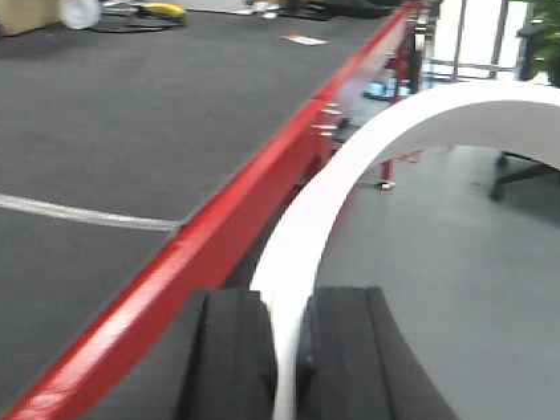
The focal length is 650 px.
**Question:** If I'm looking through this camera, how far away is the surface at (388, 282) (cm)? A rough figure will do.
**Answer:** Around 216 cm.

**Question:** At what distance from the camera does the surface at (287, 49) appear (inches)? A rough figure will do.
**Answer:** Around 69 in.

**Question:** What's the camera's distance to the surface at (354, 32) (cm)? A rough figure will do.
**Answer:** Around 200 cm.

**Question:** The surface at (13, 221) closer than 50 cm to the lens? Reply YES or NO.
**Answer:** NO.

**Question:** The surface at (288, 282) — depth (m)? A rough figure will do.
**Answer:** Around 0.12 m.

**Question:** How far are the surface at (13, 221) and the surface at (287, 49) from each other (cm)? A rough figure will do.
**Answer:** Around 109 cm.

